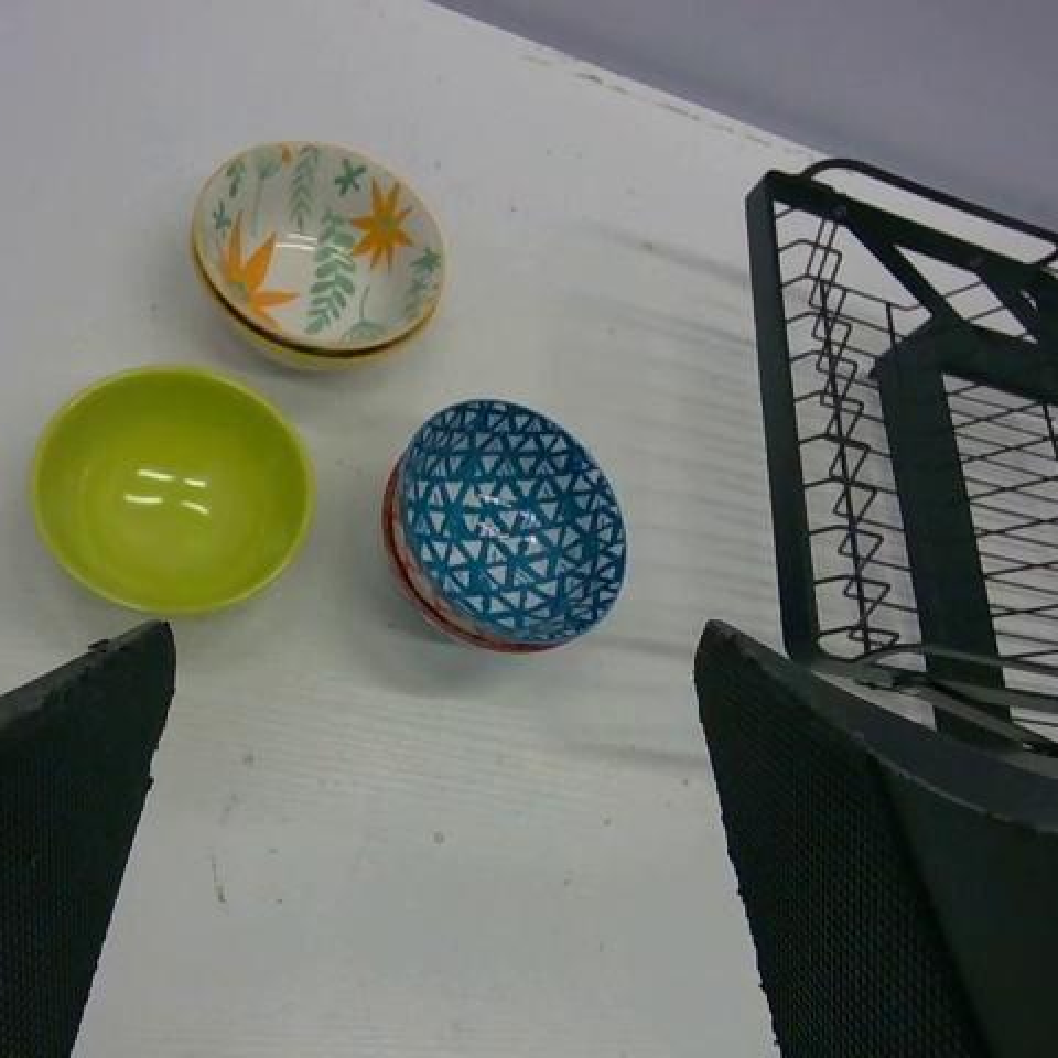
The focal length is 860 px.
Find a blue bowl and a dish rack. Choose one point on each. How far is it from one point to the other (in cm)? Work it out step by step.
Blue bowl: pixel (514, 527), depth ≈ 43.5 cm
Dish rack: pixel (1034, 538), depth ≈ 58.0 cm
Offset across the image ≈ 36.2 cm
Depth offset = 58.0 − 43.5 = 14.5 cm
Straight-line distance = √(offset across the image² + depth offset²) = √(36.2² + 14.5²) = 39.0 cm
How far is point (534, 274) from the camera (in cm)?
53.3
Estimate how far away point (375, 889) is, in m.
0.37
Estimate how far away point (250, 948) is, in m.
0.35
